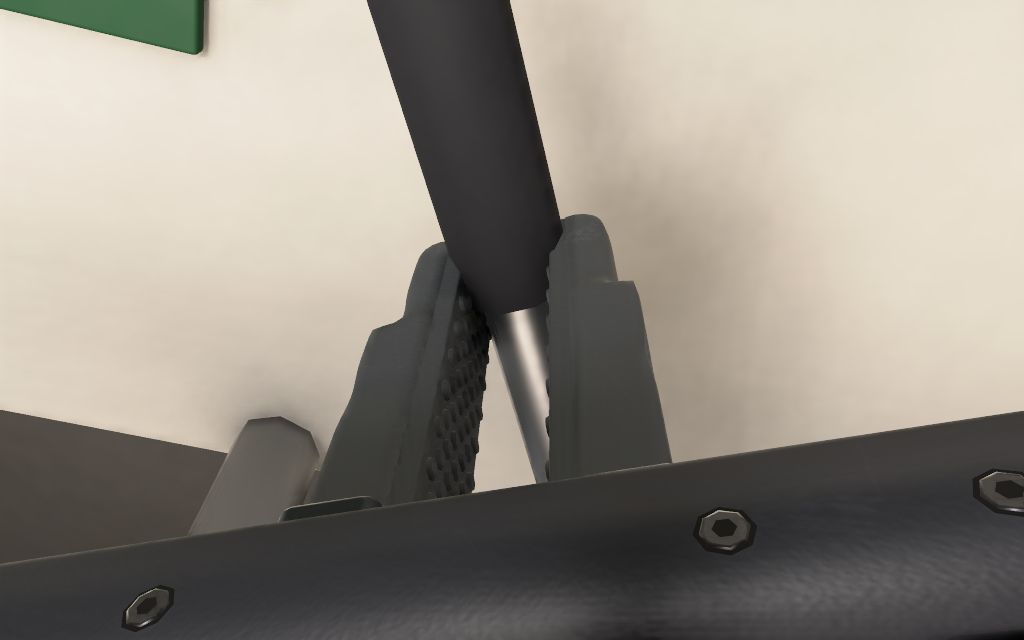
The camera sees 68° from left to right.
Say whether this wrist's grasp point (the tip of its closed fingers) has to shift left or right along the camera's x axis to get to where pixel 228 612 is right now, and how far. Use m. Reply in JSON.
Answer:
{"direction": "left", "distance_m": 0.026}

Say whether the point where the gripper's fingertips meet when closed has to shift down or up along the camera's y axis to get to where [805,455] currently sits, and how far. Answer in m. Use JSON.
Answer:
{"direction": "down", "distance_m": 0.021}

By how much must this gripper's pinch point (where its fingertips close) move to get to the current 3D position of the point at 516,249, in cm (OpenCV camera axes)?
(-0.1, -0.2, -2.2)

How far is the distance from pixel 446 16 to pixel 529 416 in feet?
0.262

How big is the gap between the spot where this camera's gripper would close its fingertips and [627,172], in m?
0.168

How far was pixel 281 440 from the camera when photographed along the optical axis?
1.228 ft

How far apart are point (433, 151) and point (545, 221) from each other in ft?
0.076

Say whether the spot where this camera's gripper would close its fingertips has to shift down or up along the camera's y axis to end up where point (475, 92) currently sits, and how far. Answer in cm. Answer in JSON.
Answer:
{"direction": "up", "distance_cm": 2.6}

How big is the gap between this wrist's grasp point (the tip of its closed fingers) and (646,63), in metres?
0.164

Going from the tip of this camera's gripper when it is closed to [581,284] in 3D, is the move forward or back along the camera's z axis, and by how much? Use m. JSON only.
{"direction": "back", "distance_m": 0.033}

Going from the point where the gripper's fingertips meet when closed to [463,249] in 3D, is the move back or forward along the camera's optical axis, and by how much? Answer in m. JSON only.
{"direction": "back", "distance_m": 0.020}

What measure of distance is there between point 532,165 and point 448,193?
15mm

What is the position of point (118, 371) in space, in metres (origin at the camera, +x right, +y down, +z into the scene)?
(-0.192, 0.025, 0.373)

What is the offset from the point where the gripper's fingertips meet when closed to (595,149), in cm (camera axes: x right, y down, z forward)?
(3.2, -5.8, 14.9)

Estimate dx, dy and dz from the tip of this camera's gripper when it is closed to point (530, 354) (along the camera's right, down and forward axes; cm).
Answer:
(0.2, 1.6, -0.7)

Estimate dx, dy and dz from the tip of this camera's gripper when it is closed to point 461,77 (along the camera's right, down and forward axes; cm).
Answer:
(-0.9, -2.8, -3.8)

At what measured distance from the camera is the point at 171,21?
10.87 inches

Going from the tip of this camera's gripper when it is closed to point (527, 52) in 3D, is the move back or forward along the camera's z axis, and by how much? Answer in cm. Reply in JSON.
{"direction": "forward", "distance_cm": 13.0}

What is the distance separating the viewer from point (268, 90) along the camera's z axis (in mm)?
296

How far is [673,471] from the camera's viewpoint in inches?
2.62
